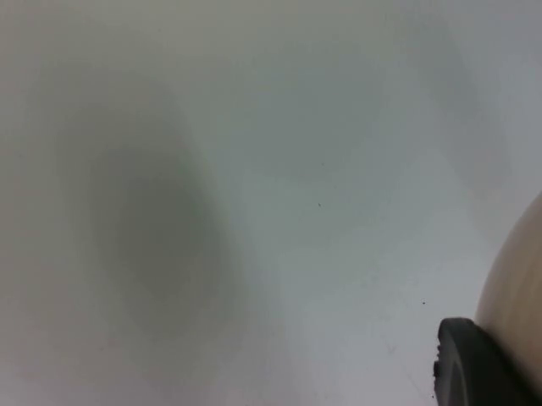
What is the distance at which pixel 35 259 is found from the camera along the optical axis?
242 mm

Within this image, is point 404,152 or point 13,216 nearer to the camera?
point 13,216

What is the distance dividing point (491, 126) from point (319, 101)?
0.658 ft

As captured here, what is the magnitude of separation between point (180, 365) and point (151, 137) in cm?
12.4

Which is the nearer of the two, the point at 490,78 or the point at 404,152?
the point at 404,152

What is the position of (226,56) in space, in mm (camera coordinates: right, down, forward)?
(-30, -99, 329)

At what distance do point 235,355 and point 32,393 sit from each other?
0.102 meters

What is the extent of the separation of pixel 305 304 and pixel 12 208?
17.1 cm

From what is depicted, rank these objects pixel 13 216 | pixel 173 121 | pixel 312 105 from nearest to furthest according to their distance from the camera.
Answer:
pixel 13 216, pixel 173 121, pixel 312 105

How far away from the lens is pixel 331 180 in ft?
1.166

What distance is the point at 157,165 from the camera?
286 mm

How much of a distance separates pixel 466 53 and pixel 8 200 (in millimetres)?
408

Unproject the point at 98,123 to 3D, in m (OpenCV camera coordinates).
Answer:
(-0.092, -0.047, 0.273)

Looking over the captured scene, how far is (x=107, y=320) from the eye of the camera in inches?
10.00

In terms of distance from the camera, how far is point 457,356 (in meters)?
0.123

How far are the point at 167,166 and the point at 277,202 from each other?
2.92 inches

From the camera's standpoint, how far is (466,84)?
470 mm

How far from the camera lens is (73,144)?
264 mm

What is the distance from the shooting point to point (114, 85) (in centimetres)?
28.3

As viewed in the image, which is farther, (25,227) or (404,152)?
(404,152)

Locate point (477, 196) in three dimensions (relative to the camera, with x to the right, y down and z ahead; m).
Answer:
(0.171, -0.013, 0.442)

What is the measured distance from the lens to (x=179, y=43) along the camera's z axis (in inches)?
12.30

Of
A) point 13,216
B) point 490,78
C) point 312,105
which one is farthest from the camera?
point 490,78
